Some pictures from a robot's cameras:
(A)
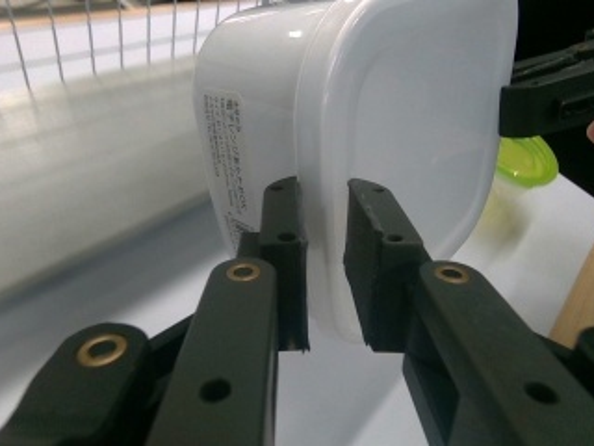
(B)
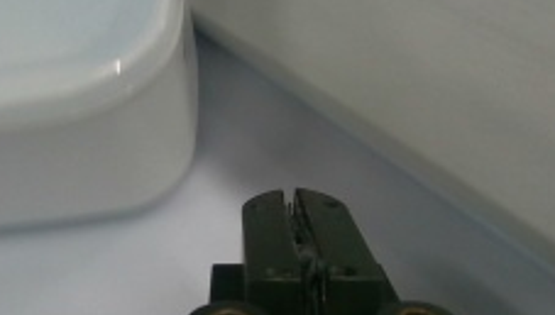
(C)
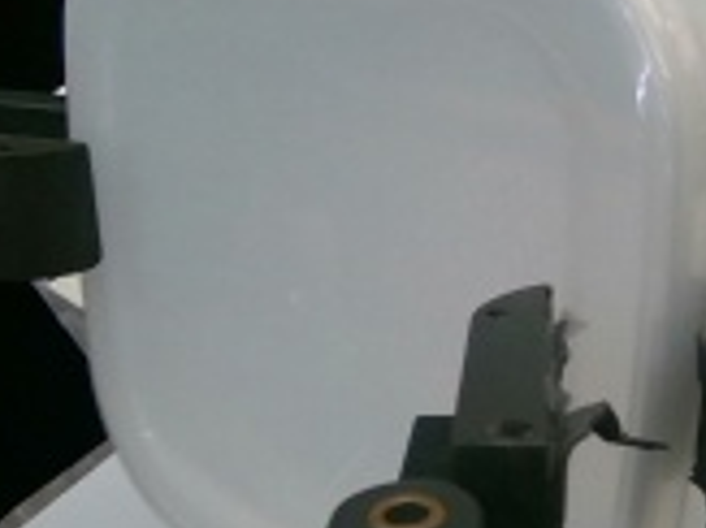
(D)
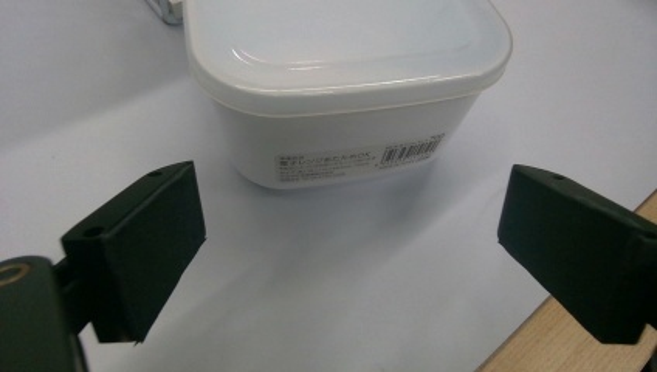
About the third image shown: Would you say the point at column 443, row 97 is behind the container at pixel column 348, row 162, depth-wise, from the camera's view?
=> no
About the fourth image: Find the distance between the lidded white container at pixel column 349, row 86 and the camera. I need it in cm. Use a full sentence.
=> The estimated depth of the lidded white container at pixel column 349, row 86 from the camera is 10.1 cm.
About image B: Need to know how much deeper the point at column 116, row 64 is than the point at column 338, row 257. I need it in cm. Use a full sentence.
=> How much farther the point at column 116, row 64 is than the point at column 338, row 257 from the camera: 4.6 cm.
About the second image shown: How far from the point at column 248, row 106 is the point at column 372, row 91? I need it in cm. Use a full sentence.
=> Taking depth into account, the point at column 372, row 91 and the point at column 248, row 106 are 4.8 cm apart.
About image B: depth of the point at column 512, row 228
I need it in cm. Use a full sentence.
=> The camera sees the point at column 512, row 228 at a depth of 15.3 cm.
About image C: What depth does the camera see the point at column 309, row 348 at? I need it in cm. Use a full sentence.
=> The distance between the lens and the point at column 309, row 348 is 17.5 cm.
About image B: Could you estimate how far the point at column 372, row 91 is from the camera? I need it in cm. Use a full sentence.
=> From where the picture was taken, the point at column 372, row 91 is about 18.5 cm away.
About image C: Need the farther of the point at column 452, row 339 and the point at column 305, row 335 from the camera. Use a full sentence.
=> When the point at column 452, row 339 and the point at column 305, row 335 are compared by camera distance, the farther is the point at column 305, row 335.
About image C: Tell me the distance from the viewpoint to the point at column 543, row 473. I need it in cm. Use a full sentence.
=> Relative to the camera, the point at column 543, row 473 sits at a depth of 7.3 cm.
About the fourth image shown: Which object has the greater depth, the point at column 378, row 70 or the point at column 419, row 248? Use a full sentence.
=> Between the point at column 378, row 70 and the point at column 419, row 248, the more distant from the lens is the point at column 419, row 248.
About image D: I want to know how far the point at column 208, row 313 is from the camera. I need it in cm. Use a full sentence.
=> The z-distance from the camera to the point at column 208, row 313 is 12.4 cm.
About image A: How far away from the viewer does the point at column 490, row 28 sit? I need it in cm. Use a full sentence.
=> The distance between the lens and the point at column 490, row 28 is 16.2 cm.
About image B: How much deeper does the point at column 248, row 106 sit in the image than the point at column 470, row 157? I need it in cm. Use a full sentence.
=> The front-to-back separation from the point at column 470, row 157 back to the point at column 248, row 106 is 3.9 cm.
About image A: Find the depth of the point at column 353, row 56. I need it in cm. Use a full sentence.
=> The camera is separated from the point at column 353, row 56 by 11.2 cm.
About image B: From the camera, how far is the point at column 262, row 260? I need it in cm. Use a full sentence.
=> Looking through the camera, the point at column 262, row 260 is about 8.4 cm away.
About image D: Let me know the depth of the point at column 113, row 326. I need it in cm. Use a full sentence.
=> Looking through the camera, the point at column 113, row 326 is about 6.4 cm away.
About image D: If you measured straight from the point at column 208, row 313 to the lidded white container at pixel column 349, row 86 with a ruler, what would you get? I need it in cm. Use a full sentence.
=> The real-world distance between the point at column 208, row 313 and the lidded white container at pixel column 349, row 86 is approximately 9.5 cm.
